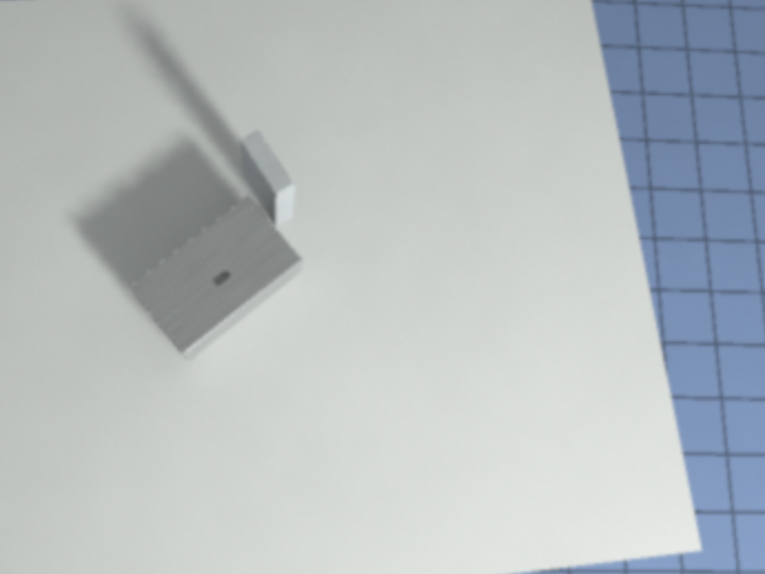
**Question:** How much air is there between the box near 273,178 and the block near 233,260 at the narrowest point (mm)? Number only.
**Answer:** 6

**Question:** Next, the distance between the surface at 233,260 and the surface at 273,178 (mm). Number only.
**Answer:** 48

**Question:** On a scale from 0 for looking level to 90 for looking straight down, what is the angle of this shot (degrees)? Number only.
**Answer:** 75

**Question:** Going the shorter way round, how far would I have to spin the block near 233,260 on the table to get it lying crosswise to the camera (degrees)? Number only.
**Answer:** 41

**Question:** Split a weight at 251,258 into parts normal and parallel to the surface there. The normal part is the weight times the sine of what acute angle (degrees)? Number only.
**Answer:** 90

